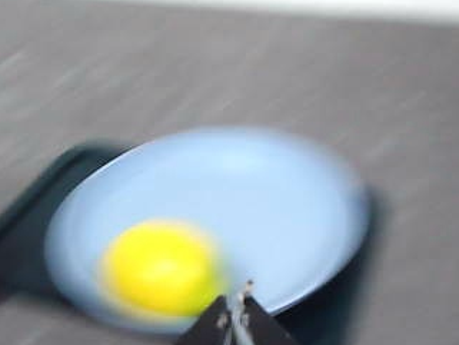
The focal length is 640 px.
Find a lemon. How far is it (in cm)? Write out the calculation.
Position in the image: (160, 265)
Opposite edges: (102, 268), (220, 268)
Size in the image = 220 - 102 = 118 px
Actual size: about 6.9 cm
Distance = focal length * actual size / size in the image = 640 * 6.9 / 118 = 37.4 cm
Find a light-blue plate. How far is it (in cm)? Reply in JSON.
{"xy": [282, 205], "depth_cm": 46.0}
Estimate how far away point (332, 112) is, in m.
0.586
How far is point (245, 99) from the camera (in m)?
0.612
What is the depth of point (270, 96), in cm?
61.5
